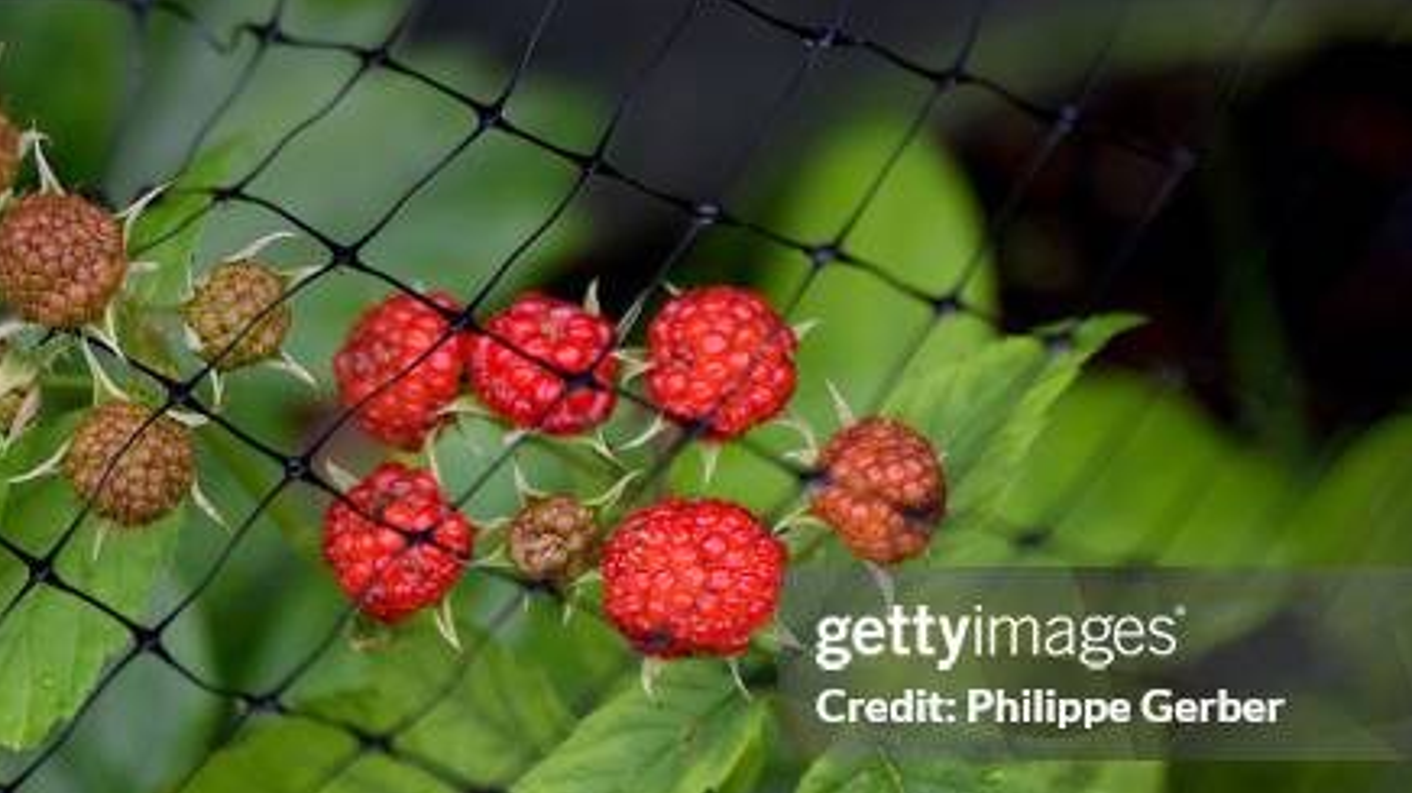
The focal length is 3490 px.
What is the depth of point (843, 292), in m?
0.37
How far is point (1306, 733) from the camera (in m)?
0.36
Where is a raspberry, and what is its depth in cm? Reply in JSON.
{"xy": [691, 577], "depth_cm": 26.7}
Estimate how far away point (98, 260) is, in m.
0.27
